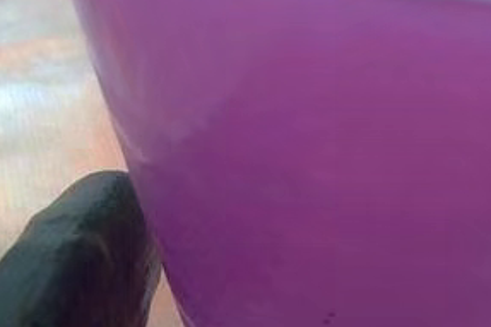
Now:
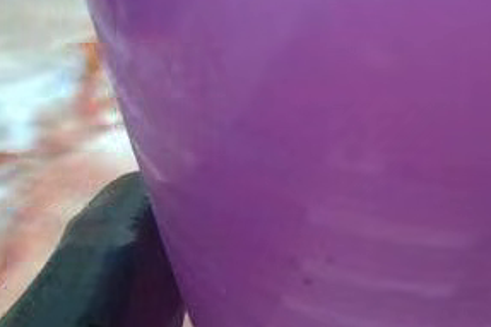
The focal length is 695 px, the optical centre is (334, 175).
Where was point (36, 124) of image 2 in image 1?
out of view
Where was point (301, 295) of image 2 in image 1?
moved
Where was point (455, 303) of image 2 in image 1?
moved
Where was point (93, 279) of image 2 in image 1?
on the gripper
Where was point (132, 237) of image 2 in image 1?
on the gripper
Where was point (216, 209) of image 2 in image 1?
moved
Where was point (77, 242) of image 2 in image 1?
on the gripper
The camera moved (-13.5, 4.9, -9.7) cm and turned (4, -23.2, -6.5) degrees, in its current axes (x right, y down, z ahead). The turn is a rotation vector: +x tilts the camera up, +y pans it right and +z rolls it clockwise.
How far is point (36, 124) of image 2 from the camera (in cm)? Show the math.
Match in image 1: out of view, so can't triangulate
Depth ≈ 26.7 cm
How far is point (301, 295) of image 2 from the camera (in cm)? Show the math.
Match in image 1: it moved, so can't triangulate
Depth ≈ 6.3 cm
